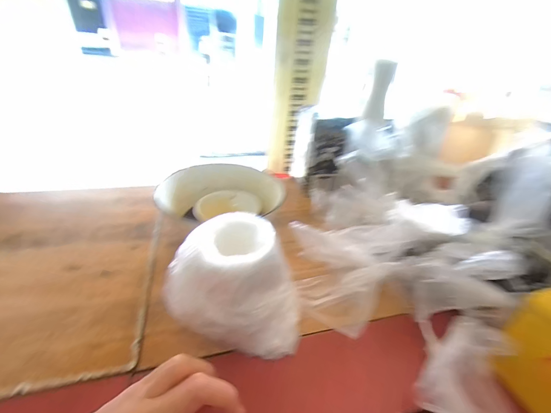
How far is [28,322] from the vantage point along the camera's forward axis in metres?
0.290

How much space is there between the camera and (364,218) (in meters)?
0.427

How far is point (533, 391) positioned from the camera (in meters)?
0.248

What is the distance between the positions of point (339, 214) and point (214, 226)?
0.227m

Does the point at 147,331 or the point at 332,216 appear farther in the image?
the point at 332,216

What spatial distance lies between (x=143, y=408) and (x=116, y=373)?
0.334 ft

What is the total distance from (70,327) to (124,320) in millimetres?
55

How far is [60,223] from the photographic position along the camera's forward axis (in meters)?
0.426

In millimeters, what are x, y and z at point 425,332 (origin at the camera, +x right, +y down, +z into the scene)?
(177, 149, 311)

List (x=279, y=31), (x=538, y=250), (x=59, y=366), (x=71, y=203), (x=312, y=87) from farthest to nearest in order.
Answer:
(x=312, y=87), (x=279, y=31), (x=71, y=203), (x=538, y=250), (x=59, y=366)

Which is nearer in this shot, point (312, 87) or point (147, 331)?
point (147, 331)

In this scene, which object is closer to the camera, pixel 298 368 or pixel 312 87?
pixel 298 368

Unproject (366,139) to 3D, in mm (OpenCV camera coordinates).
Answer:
(140, -102, 404)

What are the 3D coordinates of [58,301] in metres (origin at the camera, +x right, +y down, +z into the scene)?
(-0.263, 0.115, 0.318)

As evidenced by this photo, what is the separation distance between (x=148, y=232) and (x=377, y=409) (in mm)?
395

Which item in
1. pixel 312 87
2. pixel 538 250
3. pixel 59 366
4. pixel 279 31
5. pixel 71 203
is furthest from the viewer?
pixel 312 87

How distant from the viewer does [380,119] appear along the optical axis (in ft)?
1.454

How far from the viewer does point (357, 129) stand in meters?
0.402

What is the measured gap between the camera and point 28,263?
35.7cm

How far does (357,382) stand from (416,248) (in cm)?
19.4

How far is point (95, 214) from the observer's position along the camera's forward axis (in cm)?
46.1

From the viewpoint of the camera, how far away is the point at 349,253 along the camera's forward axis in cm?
36.3

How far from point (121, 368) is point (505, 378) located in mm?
389
